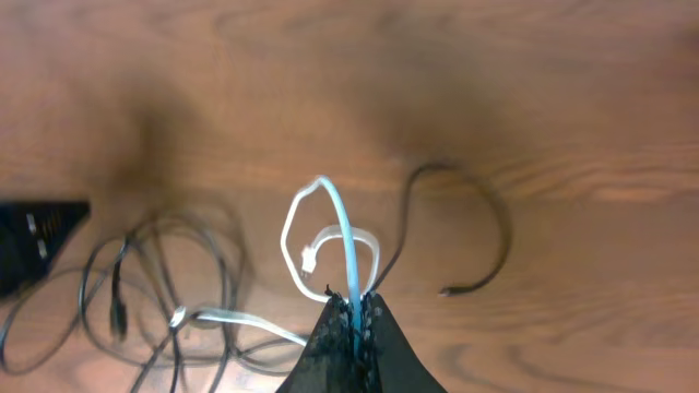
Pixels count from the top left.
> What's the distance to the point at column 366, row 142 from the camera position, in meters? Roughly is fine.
0.47 m.
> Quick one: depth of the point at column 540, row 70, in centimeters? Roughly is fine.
51 cm.
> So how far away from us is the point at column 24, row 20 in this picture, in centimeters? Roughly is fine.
50 cm.
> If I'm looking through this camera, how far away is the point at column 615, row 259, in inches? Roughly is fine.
17 in.
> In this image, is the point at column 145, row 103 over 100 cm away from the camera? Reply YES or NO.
NO.
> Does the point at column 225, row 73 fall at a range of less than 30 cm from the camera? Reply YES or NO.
NO.
